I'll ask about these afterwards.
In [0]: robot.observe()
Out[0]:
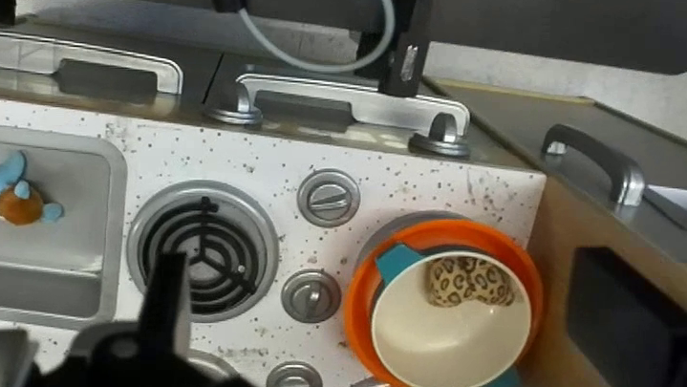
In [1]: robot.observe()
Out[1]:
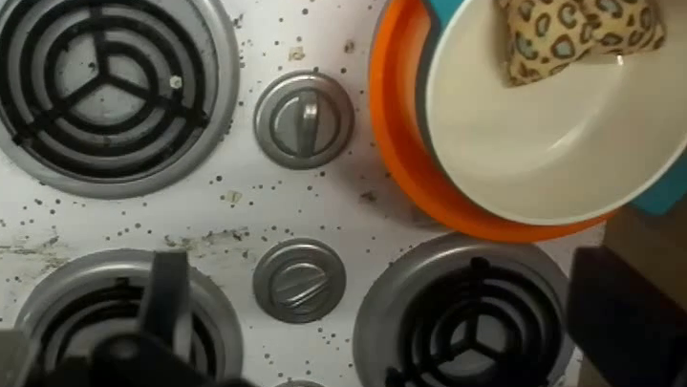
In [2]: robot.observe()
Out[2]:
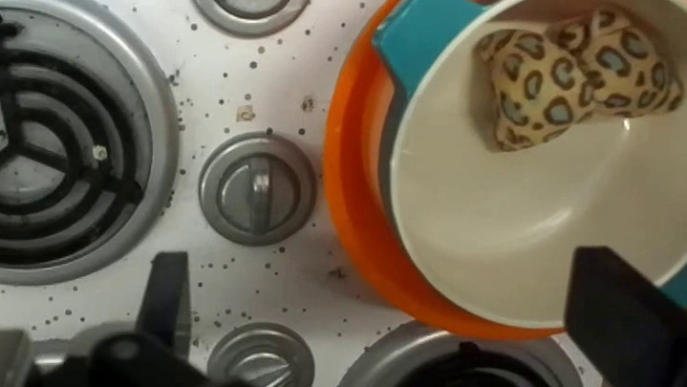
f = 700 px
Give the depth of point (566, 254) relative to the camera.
298 mm
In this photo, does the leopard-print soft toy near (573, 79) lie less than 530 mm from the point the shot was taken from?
yes
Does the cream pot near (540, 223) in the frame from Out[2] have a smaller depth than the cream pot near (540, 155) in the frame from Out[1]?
yes
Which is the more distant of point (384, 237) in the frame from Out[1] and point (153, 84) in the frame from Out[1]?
point (384, 237) in the frame from Out[1]
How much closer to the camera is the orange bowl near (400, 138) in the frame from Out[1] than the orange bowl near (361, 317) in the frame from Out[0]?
261 mm
